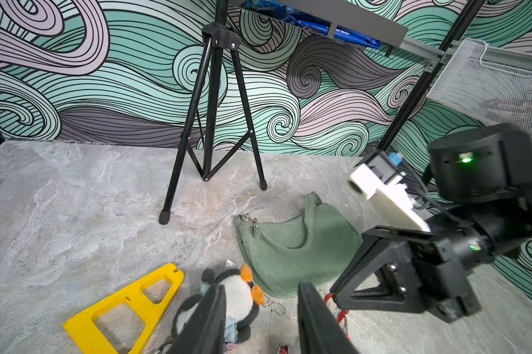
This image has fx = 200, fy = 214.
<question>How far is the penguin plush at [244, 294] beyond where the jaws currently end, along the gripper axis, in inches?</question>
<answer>Close to 4.2 inches.</answer>
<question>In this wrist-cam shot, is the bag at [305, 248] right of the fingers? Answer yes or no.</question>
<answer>yes</answer>
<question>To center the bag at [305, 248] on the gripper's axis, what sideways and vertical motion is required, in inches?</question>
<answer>To line the gripper up with the bag at [305, 248] in its own frame, it should move 3.6 inches right and 8.5 inches down.</answer>
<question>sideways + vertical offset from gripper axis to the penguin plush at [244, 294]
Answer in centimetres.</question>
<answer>Aligning the claw with the penguin plush at [244, 294] in the gripper's frame takes 2.2 centimetres left and 15.3 centimetres down.</answer>
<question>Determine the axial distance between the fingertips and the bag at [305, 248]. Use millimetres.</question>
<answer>Still 245 millimetres.</answer>
